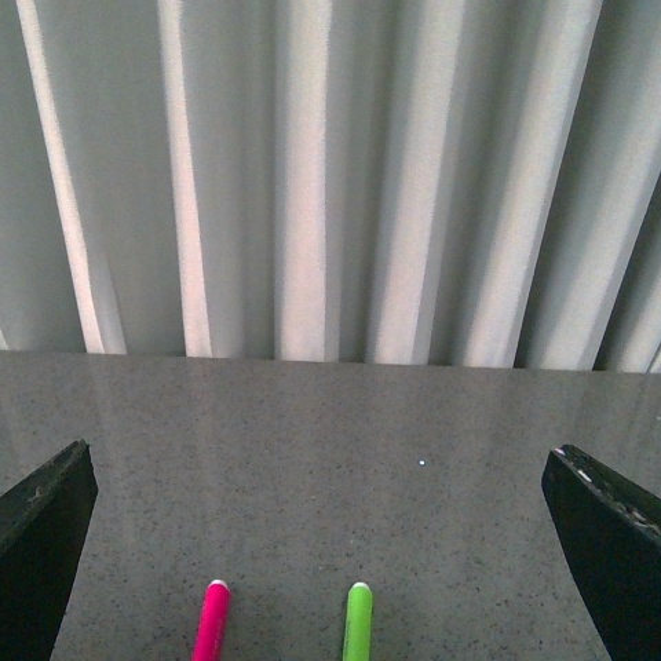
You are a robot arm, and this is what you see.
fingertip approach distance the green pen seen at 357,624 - 0.13 meters
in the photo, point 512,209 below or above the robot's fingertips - above
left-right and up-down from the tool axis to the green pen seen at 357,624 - right 0.05 meters, down 0.26 meters
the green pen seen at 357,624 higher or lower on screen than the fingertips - lower
